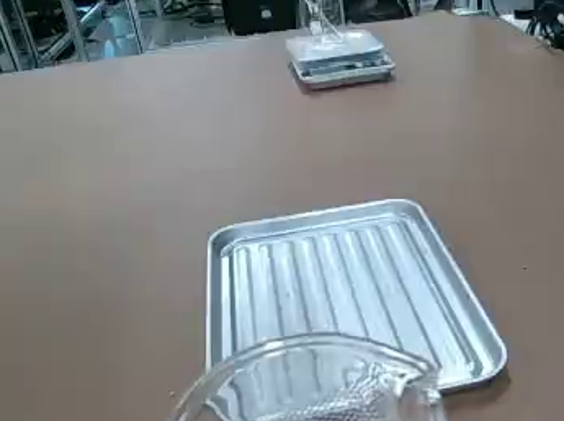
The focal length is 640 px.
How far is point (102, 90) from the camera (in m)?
1.05
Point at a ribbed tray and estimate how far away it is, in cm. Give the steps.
Pixel: (367, 270)
Endpoints: (207, 290), (477, 297)
Apparent size = √((477 - 207)² + (297 - 290)²) = 270 px
Real size ≈ 21.3 cm
Depth = focal length × real size / apparent size = 640 × 21.3 / 270 = 50.5 cm
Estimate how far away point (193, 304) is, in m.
0.51
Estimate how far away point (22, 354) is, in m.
0.47
